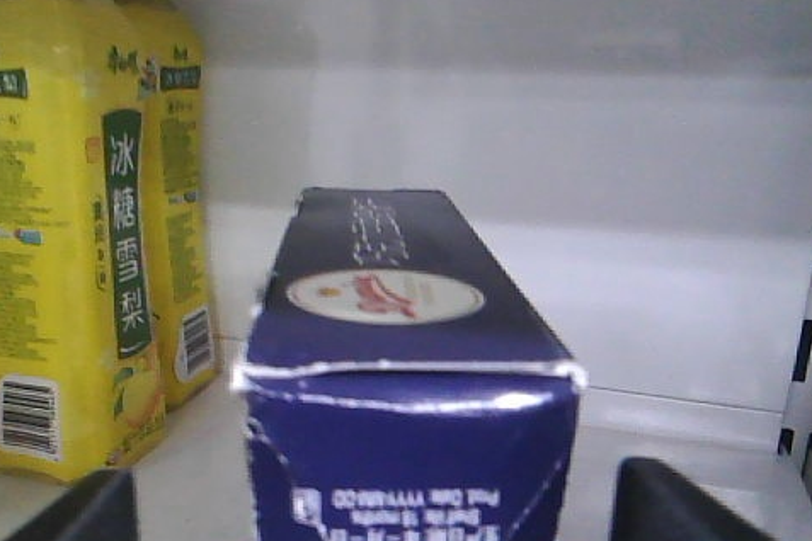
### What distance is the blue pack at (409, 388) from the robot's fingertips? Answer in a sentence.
The blue pack at (409, 388) sits 0.029 meters from the gripper's fingertips.

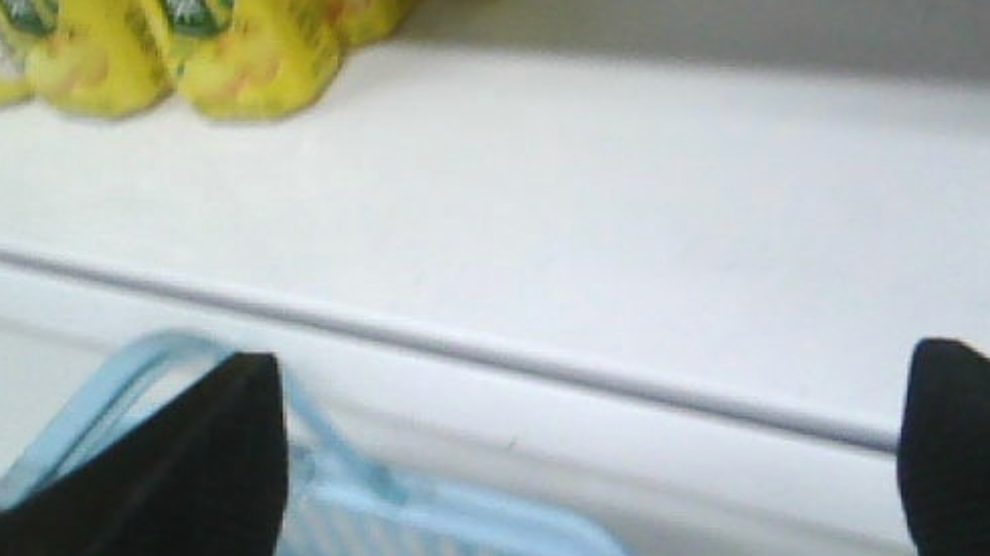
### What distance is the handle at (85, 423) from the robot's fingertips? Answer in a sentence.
The handle at (85, 423) sits 0.226 meters from the gripper's fingertips.

